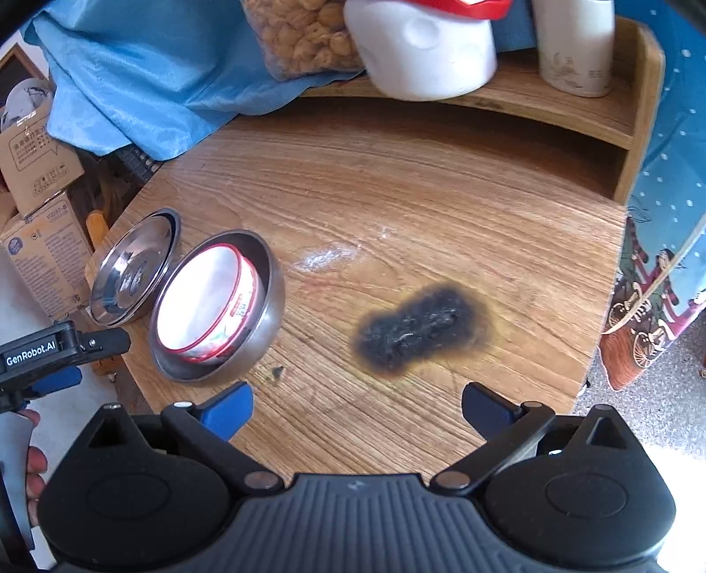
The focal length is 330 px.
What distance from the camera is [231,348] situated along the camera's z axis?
0.196 metres

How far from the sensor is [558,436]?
0.077m

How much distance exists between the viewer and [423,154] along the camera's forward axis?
290 mm

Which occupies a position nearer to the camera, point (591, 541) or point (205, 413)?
point (591, 541)

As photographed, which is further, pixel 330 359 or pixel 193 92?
pixel 193 92

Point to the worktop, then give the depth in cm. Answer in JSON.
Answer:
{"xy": [419, 198], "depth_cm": 26.6}

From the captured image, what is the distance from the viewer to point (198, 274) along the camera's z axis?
0.765 feet

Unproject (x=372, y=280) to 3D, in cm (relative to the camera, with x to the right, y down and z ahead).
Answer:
(1.0, -2.0, 24.4)

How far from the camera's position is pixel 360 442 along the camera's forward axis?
19.4 cm

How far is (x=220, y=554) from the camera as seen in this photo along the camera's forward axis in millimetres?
36

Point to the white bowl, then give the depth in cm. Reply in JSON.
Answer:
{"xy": [208, 299], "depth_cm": 22.1}

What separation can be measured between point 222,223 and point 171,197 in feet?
0.578

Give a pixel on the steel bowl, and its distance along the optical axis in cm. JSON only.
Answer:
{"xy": [265, 308], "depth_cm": 19.7}

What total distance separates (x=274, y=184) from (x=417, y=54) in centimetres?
22.0

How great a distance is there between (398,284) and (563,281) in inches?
4.70

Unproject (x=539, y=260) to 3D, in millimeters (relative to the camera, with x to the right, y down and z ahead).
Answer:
(128, -33, 206)

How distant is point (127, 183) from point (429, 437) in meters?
0.981

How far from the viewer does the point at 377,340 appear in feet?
0.726

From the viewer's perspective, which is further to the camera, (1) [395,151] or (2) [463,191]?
(1) [395,151]

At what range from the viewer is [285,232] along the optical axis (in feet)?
0.984
